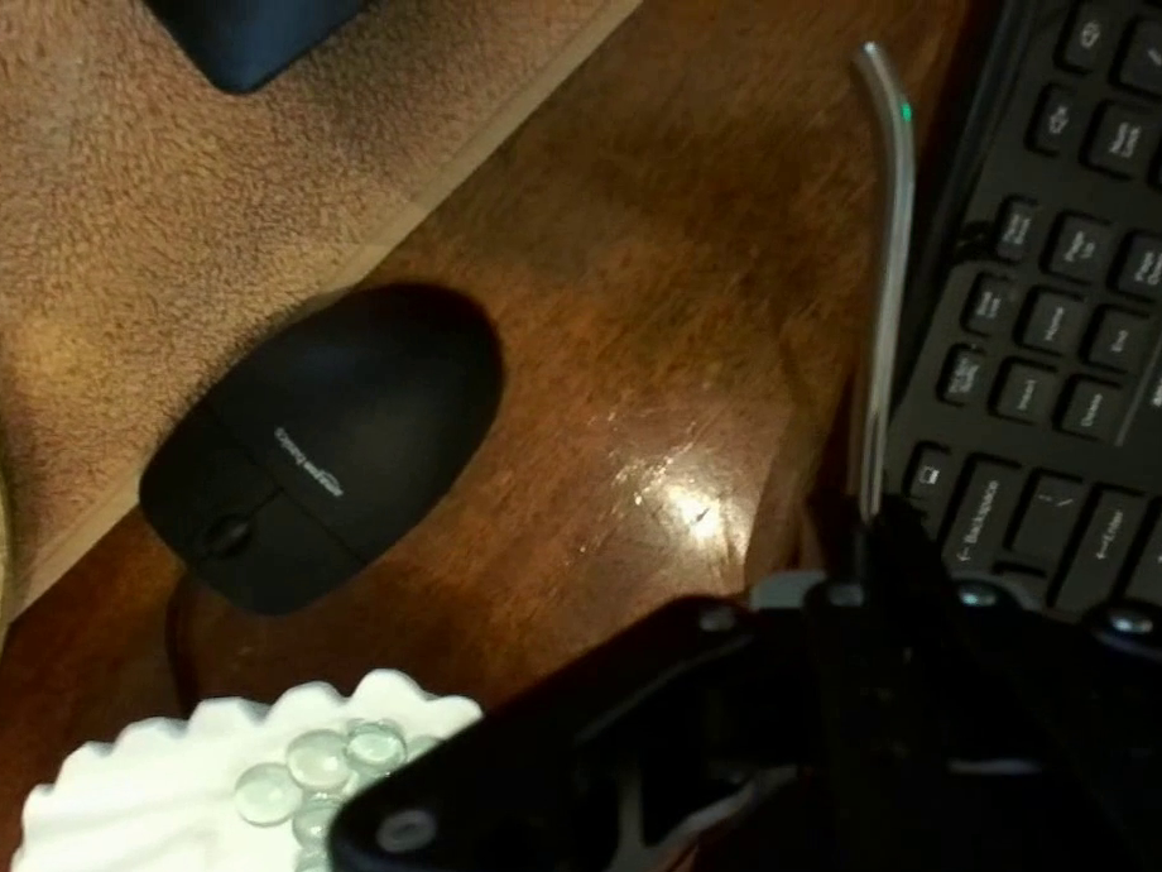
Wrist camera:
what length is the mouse 10.5 cm
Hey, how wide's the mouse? 6.1 cm
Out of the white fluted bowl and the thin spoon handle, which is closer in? The thin spoon handle
